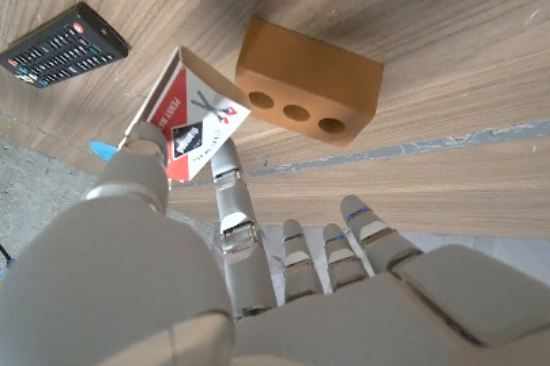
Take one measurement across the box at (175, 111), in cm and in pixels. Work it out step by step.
Actual span ≈ 3.6 cm
Endpoints: (151, 91), (221, 148)
Span in the image = √((221 - 151)² + (148 - 91)²) = 90 px
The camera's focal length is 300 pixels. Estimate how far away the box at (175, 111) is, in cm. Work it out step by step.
Depth = focal length · actual span / span in the image = 300 · 3.6 / 90 = 12.0 cm
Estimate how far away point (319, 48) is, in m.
0.208
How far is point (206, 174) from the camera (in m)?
0.564
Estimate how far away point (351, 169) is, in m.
0.374
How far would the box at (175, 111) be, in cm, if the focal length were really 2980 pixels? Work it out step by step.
Depth = focal length · actual span / span in the image = 2980 · 3.6 / 90 = 119.2 cm
